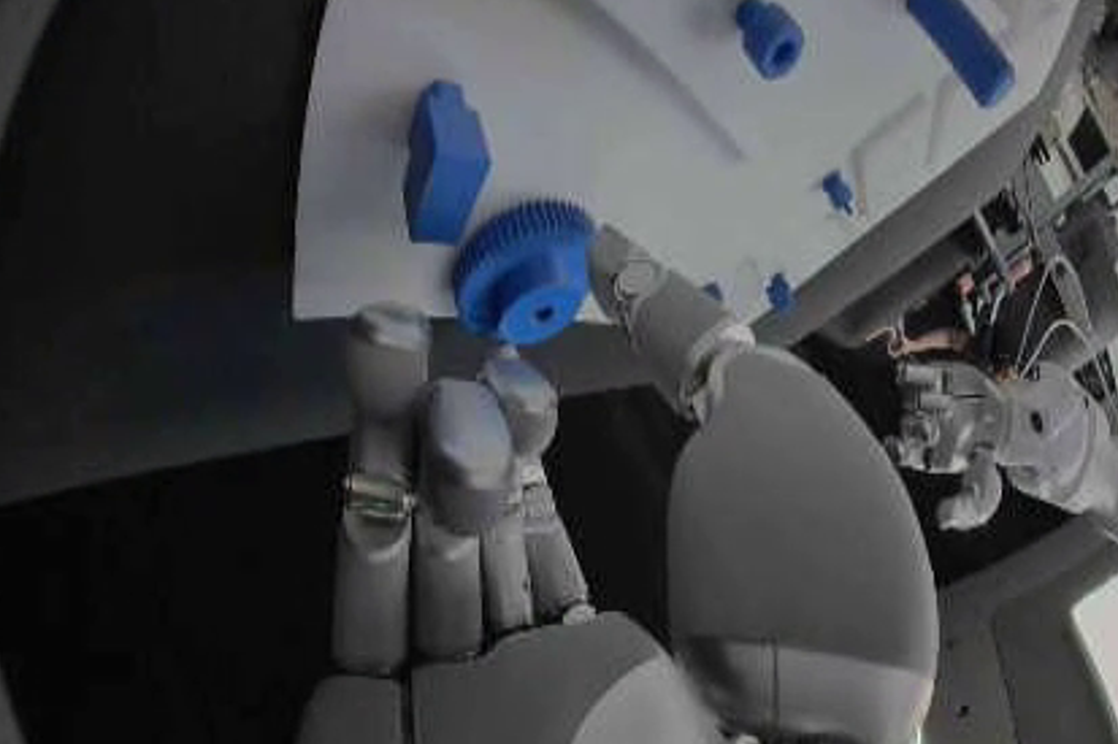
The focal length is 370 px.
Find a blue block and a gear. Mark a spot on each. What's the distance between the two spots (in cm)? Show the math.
Blue block: at (445, 163), depth ≈ 6.1 cm
Gear: at (518, 271), depth ≈ 12.0 cm
Offset in the image plane ≈ 0.2 cm
Depth offset = 12.0 - 6.1 = 5.9 cm
Straight-line distance = √(offset in the image plane² + depth offset²) = √(0.2² + 5.9²) = 5.9 cm
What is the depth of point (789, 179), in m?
0.160
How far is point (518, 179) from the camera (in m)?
0.105
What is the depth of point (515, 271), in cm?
12.0
